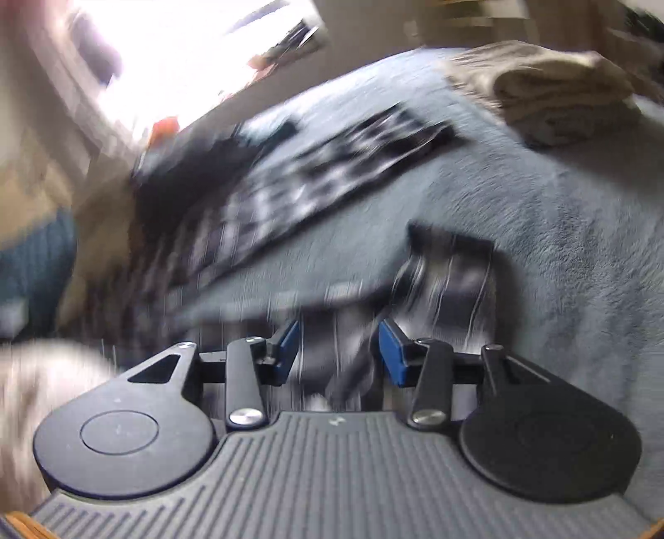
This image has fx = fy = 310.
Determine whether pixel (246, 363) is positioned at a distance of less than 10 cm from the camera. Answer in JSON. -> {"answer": true}
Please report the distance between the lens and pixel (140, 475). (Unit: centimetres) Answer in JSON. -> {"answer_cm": 3}
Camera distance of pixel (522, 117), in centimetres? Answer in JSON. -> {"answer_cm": 25}
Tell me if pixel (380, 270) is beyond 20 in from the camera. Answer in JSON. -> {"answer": false}
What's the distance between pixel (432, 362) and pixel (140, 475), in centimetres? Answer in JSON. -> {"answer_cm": 7}
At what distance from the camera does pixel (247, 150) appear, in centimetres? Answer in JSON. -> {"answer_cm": 62}
